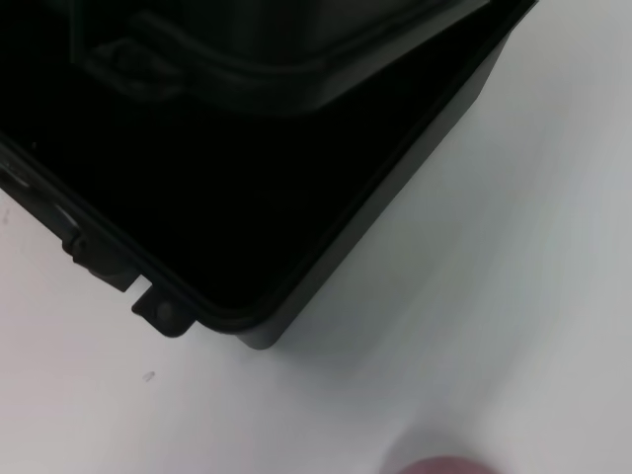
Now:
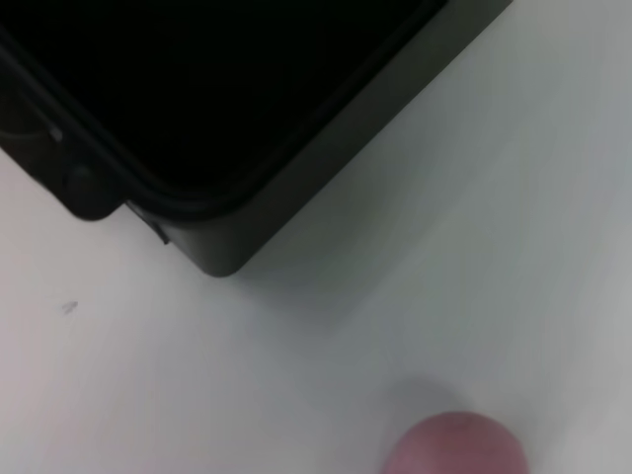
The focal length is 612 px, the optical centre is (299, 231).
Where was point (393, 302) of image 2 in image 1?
[392, 357]
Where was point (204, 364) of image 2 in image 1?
[252, 414]
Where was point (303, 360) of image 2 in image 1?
[326, 407]
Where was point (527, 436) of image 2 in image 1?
[505, 456]
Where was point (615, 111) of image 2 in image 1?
[560, 191]
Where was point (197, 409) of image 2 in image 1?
[249, 448]
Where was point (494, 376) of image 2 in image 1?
[475, 410]
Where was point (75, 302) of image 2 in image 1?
[153, 372]
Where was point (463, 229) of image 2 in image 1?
[444, 295]
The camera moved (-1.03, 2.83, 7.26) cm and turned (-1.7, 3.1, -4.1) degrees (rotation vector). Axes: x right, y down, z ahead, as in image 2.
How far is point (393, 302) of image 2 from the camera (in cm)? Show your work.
In image 1: (392, 357)
Lens distortion: small
Corrected for the turn = (392, 357) rotated by (1.7, -3.1, 4.1) degrees = (349, 343)
Parallax in x = 349 - 393 = -44 px
Pixels from centre = 349 - 299 = 50 px
Depth = (focal length * move right - pixels from centre * move ahead) / parallax = (612 * (-1.03) - 50 * 7.26) / (-44) = (-630.36 - 363) / (-44) = -993.36 / (-44) = 22.6 cm
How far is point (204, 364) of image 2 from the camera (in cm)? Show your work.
In image 1: (252, 414)
Lens distortion: small
Corrected for the turn = (252, 414) rotated by (1.7, -3.1, 4.1) degrees = (207, 390)
Parallax in y = 390 - 364 = 26 px
Pixels from centre = 390 - 231 = 159 px
Depth = (focal length * move down - pixels from centre * move ahead) / parallax = (612 * 2.83 - 159 * 7.26) / 26 = (1731.96 - 1154.34) / 26 = 577.62 / 26 = 22.2 cm
